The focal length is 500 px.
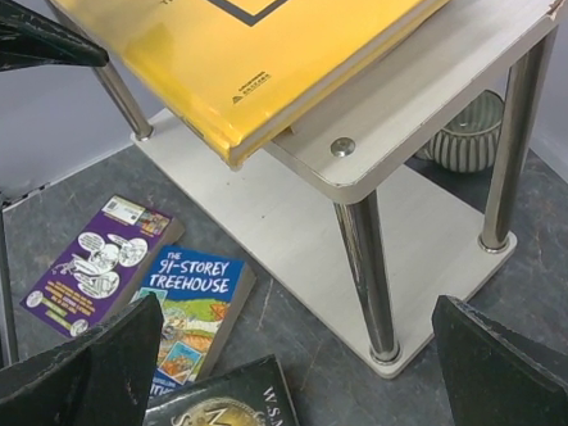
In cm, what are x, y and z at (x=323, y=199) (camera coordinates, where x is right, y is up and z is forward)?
(4.7, 1.5, 58.3)

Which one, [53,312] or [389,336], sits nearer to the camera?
[389,336]

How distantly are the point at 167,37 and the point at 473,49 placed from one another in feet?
0.518

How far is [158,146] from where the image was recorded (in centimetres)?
70.5

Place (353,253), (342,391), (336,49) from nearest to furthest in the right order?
(336,49) → (353,253) → (342,391)

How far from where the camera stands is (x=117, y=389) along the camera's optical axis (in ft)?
0.372

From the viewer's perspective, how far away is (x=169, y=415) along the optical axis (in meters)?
0.502

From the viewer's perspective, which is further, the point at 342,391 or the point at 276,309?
the point at 276,309

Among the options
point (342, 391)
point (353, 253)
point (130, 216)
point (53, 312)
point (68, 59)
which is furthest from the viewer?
point (130, 216)

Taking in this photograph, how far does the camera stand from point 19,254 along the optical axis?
0.740m

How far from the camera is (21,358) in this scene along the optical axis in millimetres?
636

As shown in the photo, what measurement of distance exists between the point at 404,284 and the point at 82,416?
0.435 meters

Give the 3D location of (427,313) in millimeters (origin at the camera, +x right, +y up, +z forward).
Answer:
(139, -98, 475)

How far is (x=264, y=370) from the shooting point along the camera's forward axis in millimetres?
505

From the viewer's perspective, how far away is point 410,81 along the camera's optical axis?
25.6cm

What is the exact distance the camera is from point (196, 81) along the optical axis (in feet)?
0.785

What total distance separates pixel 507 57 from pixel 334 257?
313 mm

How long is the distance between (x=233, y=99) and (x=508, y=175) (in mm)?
271

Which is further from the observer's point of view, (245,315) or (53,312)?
(53,312)

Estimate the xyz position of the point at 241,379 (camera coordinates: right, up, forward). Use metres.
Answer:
(-0.043, -0.170, 0.505)

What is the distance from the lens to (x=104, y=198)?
0.764 meters

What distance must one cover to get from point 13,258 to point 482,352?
76.9 cm

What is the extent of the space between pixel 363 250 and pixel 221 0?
0.523 ft
